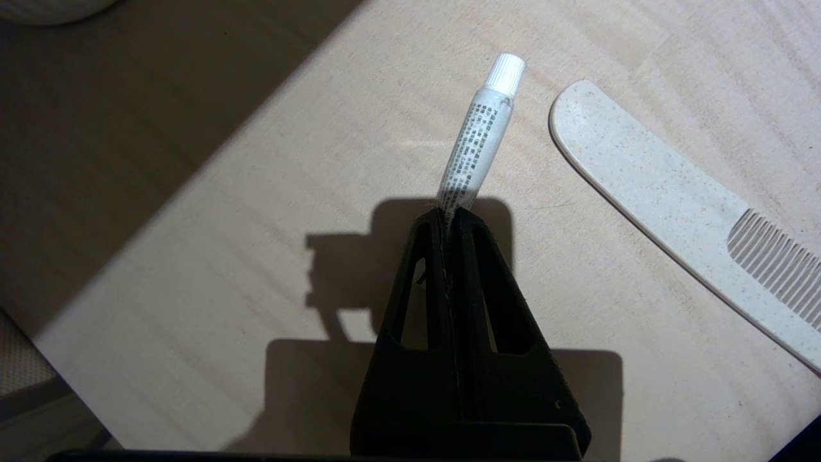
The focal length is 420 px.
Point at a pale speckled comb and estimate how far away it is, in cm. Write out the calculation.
Location: (680, 205)
Edge pixels: (672, 258), (726, 189)
Apparent span = sqrt((726 - 672)^2 + (258 - 189)^2) = 88 px
Physical span ≈ 2.6 cm
Distance = focal length * physical span / apparent span = 420 * 2.6 / 88 = 12.4 cm
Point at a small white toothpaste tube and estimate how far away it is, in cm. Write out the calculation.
Location: (478, 138)
Edge pixels: (451, 212), (513, 54)
Apparent span = sqrt((513 - 451)^2 + (212 - 54)^2) = 170 px
Physical span ≈ 5.0 cm
Distance = focal length * physical span / apparent span = 420 * 5.0 / 170 = 12.4 cm
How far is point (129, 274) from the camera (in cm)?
13.2
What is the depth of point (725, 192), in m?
0.122
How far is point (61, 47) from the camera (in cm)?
13.5
